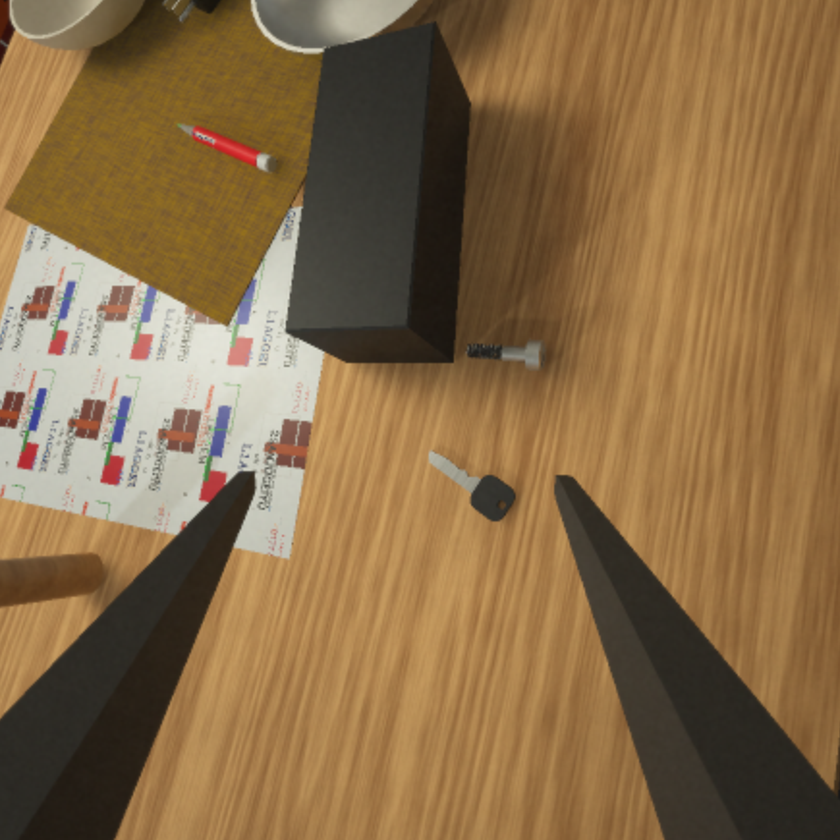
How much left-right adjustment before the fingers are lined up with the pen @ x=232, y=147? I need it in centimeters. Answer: 12.4 cm to the left.
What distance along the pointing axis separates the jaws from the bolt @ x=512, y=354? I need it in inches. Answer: 6.7 in.
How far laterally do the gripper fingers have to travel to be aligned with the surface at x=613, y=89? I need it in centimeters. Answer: 10.5 cm to the right.
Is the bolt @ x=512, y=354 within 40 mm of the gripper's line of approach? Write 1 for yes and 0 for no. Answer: 0
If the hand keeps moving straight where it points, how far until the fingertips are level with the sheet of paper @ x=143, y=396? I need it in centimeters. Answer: 24.7 cm.
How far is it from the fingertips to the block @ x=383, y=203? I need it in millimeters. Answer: 181 mm.
